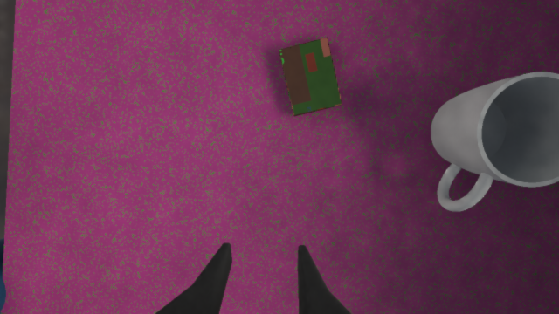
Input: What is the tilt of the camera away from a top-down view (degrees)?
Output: 6°
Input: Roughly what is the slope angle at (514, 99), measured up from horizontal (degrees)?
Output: 85°
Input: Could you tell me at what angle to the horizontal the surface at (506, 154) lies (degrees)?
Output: 83°
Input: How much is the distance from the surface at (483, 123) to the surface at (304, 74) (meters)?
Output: 0.193 meters
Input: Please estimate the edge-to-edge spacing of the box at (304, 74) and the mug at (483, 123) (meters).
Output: 0.097 meters
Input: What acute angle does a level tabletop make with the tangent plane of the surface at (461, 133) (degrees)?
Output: 89°
